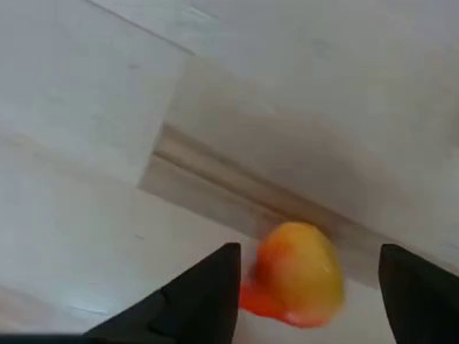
How far does the orange fruit at (299, 273) lie from the point of view of this shot? No need to be exact.
11cm
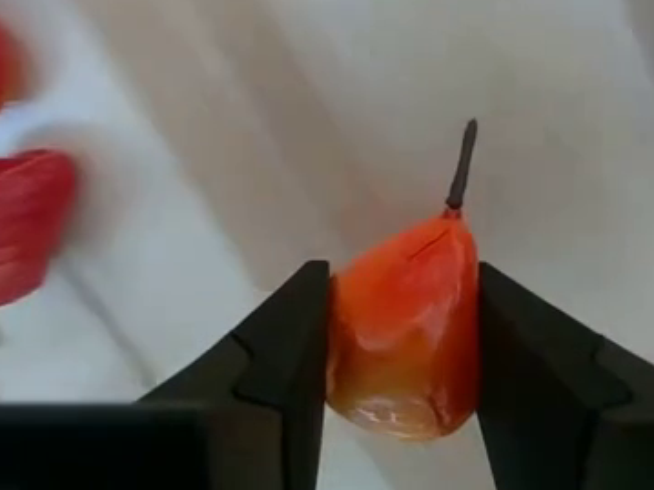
How far does the small orange-red stemmed toy fruit lie from the point of view of this shot? No need to be exact.
9cm
